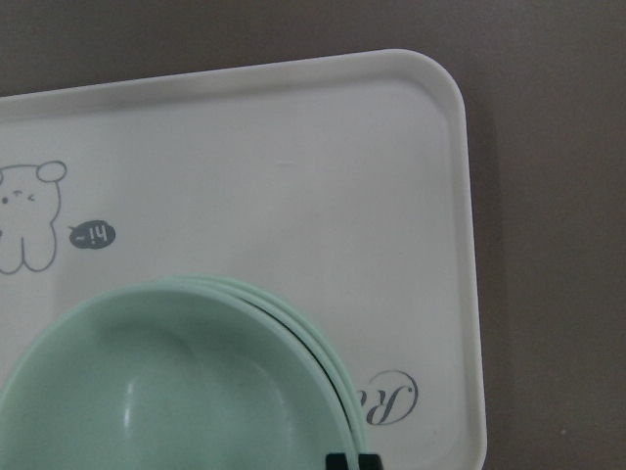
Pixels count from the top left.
Which lies at the greater depth: the spot at pixel x=565, y=403 or the spot at pixel x=61, y=143? Tell me briefly. the spot at pixel x=61, y=143
In the actual world, the spot at pixel x=492, y=296 is how far from the spot at pixel x=61, y=143, in cm? Tell me briefly. Looks like 24.8cm.
closer one? the spot at pixel x=582, y=371 / the spot at pixel x=150, y=37
Answer in a sentence. The spot at pixel x=582, y=371 is in front.
